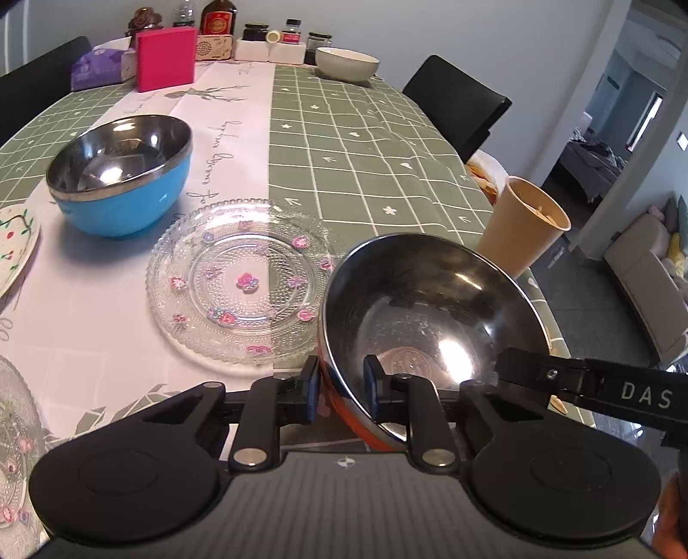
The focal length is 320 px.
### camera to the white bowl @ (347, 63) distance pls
About 0.571 meters.

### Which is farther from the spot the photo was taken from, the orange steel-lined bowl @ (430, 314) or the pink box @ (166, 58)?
The pink box lies farther out.

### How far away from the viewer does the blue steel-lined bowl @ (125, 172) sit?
0.216 meters, roughly.

